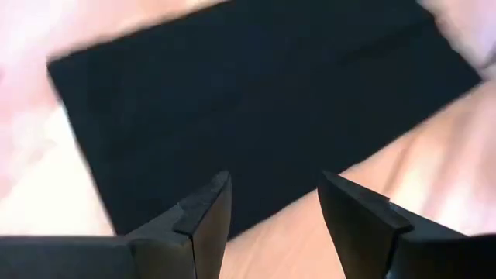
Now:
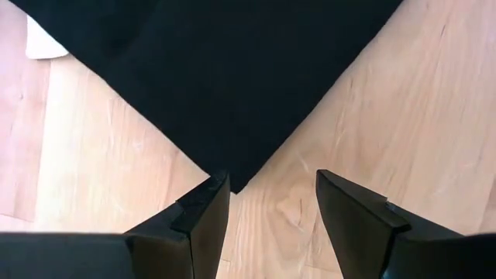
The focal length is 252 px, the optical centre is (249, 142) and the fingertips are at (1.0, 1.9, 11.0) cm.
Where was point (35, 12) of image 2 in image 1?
[71, 107]
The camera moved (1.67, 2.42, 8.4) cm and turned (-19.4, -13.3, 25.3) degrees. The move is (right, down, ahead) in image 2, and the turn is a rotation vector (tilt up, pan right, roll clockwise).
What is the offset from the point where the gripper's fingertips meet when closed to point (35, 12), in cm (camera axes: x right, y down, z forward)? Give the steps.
Match in image 1: (71, 107)
Lens distortion: small
With the camera's turn undone = (71, 107) rotated by (19.4, 13.3, -25.3) degrees = (124, 91)
Disparity in x = 124 - 35 = 89 px
Pixels from centre = 124 - 249 = -125 px
Depth = (focal length × move right - pixels from centre × move ahead) / disparity = (252 × 1.67 - (-125) × 8.4) / 89 = (420.84 - (-1050)) / 89 = 1470.84 / 89 = 16.5 cm
Right of the camera ≈ -14.2 cm
Down from the camera ≈ -8.7 cm
Offset = (right, down, depth) - fingertips = (-14.2, -8.7, 16.5) - (1.0, 1.9, 11.0) = (-15.2, -10.6, 5.5) cm
If I closed now, would that point be between the fingertips? no
